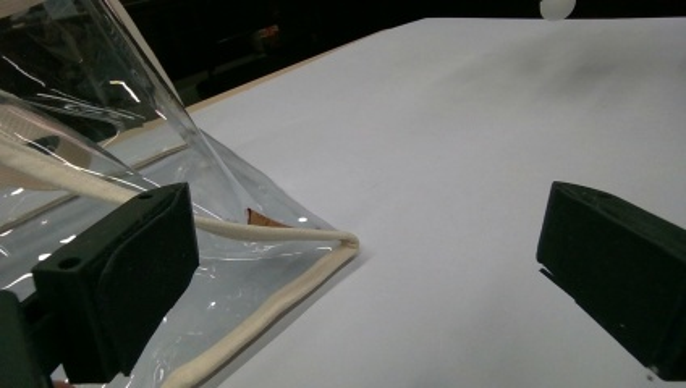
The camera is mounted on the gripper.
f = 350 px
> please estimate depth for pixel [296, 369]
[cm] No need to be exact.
15 centimetres
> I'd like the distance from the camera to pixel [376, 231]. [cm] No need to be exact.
21 centimetres
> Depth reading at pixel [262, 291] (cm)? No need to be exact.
18 centimetres
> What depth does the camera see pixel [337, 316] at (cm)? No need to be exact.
16 centimetres
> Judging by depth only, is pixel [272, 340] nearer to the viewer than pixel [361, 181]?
yep
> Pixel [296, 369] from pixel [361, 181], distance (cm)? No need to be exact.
14 centimetres
